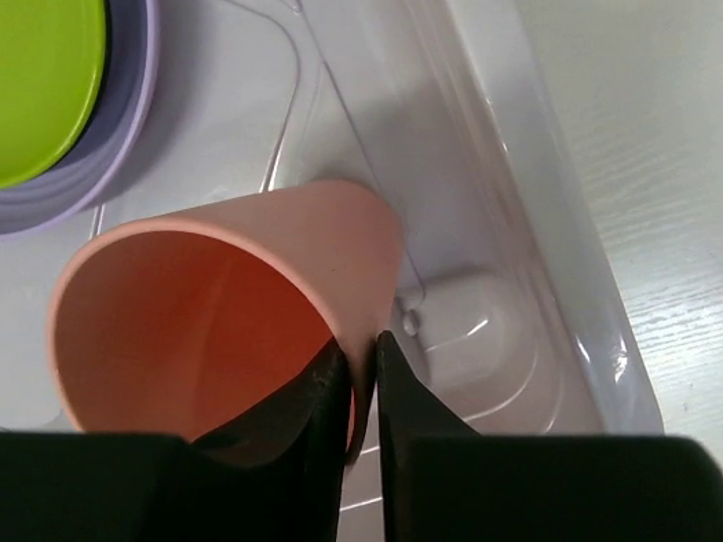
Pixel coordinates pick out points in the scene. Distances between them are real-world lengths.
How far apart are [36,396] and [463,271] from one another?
247 mm

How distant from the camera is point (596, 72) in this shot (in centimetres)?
22.2

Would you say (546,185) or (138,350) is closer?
(138,350)

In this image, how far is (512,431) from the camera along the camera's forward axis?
27.5cm

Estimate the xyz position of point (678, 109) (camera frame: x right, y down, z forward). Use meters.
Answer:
(0.134, -0.069, 0.221)

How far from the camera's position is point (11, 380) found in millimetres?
307

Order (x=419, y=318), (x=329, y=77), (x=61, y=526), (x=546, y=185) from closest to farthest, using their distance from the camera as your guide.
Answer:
(x=61, y=526) < (x=546, y=185) < (x=329, y=77) < (x=419, y=318)

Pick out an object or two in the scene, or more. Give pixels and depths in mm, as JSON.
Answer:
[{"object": "lilac plate", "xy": [91, 167], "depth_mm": 250}, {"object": "pink cup", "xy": [227, 290], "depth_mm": 204}, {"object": "green plate", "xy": [8, 55], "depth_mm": 235}]

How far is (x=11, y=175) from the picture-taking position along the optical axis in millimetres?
240

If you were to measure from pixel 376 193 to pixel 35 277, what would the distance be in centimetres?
18.4

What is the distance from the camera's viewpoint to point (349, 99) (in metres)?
0.232

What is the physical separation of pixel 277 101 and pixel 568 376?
187mm

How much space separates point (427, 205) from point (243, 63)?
0.331 feet

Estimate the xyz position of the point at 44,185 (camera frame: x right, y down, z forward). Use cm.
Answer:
(-14.9, -4.0, 25.8)

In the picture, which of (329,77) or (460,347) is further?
(460,347)

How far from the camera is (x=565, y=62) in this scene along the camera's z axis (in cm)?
22.3

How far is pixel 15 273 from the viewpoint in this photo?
28.5 centimetres

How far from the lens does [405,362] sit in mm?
123
